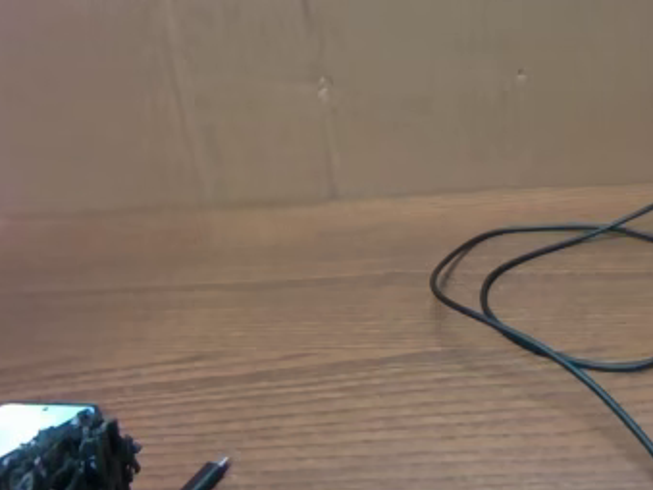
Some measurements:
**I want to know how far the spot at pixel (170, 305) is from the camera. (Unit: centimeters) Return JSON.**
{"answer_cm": 52.5}

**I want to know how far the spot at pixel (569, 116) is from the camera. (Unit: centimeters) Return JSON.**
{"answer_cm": 56.1}

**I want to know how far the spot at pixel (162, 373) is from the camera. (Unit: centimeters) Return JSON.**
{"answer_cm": 44.7}

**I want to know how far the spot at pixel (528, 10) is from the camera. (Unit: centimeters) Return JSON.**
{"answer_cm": 53.0}

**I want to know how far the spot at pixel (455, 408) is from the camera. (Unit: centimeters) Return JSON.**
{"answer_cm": 35.7}

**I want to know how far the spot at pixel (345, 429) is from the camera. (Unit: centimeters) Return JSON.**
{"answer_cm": 36.3}

